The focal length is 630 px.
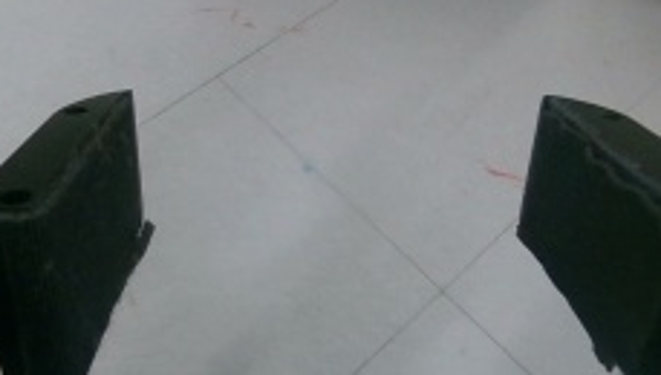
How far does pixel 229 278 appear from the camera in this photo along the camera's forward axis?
0.521 ft

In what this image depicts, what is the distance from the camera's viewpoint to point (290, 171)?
0.18 m

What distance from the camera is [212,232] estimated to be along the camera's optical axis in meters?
0.17

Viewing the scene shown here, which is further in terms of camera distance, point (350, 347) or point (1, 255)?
point (350, 347)

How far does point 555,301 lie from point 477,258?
2.2 cm

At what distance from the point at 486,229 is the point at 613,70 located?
77 mm

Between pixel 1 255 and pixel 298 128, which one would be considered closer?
pixel 1 255

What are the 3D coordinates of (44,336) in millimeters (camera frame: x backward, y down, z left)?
(-75, 18, 35)

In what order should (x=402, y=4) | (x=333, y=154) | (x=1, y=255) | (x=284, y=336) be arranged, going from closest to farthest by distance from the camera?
(x=1, y=255) < (x=284, y=336) < (x=333, y=154) < (x=402, y=4)

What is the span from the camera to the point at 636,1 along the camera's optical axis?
22.5cm

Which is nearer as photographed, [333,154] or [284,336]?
[284,336]

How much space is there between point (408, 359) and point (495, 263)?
0.118ft

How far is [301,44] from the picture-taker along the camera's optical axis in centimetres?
20.2

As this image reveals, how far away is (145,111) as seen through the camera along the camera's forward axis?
183 mm

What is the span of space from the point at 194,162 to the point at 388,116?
0.194 ft

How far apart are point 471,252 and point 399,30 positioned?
81 millimetres

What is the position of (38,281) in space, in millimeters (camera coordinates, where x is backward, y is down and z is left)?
(-72, 11, 35)

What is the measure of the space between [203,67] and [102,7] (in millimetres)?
43

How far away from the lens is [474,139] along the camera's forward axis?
0.619 ft

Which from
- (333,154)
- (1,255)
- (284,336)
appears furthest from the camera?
(333,154)

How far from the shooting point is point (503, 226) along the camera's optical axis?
0.573 ft

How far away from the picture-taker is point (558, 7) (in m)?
0.22

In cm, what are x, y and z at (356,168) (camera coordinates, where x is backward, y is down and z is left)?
(-18.0, -0.5, -0.7)
